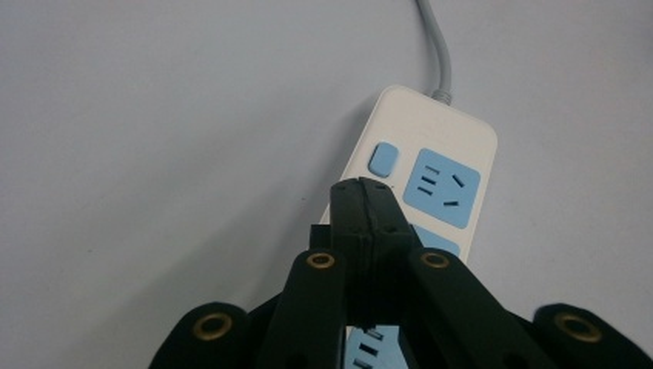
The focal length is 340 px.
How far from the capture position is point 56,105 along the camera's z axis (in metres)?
0.192

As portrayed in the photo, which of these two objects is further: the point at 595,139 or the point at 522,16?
the point at 522,16

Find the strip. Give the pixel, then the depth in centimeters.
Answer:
(430,145), 17.7 centimeters

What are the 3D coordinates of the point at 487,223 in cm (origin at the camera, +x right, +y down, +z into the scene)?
(9.5, 2.3, 19.8)

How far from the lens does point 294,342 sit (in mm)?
51

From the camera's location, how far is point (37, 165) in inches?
7.04

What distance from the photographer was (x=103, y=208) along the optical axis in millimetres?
175

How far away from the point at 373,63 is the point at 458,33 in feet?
0.250

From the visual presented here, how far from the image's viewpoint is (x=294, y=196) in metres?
0.189

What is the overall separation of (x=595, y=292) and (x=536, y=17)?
0.687 feet

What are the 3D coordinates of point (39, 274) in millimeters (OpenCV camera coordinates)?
(-139, 44, 161)

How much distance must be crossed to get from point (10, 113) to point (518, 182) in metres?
0.303

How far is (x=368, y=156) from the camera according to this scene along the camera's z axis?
0.170 meters

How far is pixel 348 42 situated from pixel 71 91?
176mm

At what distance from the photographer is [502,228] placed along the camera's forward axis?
0.198m

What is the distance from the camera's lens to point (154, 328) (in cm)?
15.8

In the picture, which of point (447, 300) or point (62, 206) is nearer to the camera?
point (447, 300)

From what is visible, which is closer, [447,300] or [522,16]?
[447,300]
